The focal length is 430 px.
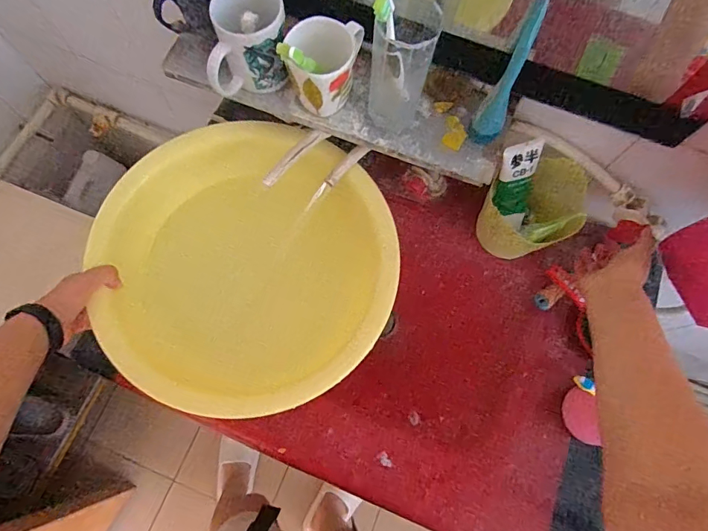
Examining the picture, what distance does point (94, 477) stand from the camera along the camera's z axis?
3.812 ft

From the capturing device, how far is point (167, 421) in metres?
1.269

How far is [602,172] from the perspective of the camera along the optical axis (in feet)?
1.880

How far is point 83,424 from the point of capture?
1148 mm

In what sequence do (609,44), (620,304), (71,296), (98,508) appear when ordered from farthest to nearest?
(98,508) → (609,44) → (71,296) → (620,304)

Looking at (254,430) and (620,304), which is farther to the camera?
(254,430)

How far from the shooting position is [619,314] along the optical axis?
0.442 metres

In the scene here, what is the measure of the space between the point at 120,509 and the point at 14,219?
817 mm

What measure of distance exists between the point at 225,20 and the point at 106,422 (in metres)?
1.156

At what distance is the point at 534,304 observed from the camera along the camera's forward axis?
2.115 ft

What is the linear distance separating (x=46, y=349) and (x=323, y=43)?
0.454 m

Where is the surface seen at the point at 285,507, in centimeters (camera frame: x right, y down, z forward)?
(-19.6, 69.6, 123.5)

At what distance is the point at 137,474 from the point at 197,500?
0.186 meters

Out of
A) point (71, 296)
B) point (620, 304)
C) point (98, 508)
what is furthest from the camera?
point (98, 508)

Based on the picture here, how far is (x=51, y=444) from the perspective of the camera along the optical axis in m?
1.048

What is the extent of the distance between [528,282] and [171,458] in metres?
1.131

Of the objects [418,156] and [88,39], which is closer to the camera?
[418,156]

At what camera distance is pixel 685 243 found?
473mm

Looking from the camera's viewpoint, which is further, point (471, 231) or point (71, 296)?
point (471, 231)

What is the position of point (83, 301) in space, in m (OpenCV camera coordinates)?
(-0.321, 0.043, 0.507)

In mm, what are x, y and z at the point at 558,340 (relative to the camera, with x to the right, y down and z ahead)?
(298, 109, 619)

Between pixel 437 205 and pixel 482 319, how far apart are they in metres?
0.197

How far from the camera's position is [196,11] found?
0.482 metres
